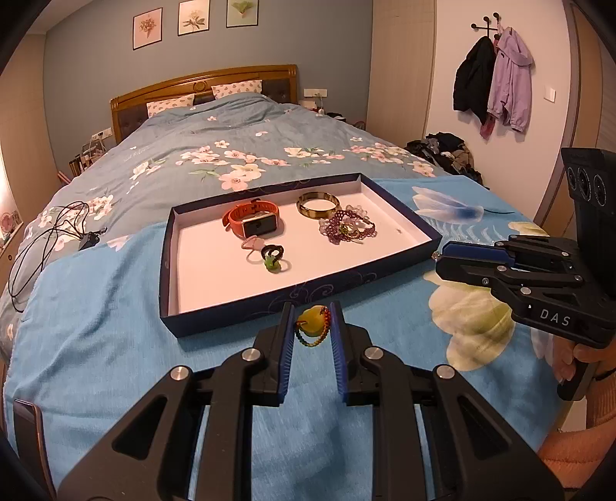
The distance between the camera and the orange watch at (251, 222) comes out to 26.9 cm.
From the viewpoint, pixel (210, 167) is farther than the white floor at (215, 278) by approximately 33.4 cm.
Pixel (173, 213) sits 28.0 cm from the camera.
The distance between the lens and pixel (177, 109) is 144.5 cm.
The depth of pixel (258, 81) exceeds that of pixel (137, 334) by 149.3 cm.
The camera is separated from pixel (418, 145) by 155.0 cm.
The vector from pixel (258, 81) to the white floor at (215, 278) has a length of 209.6 cm.
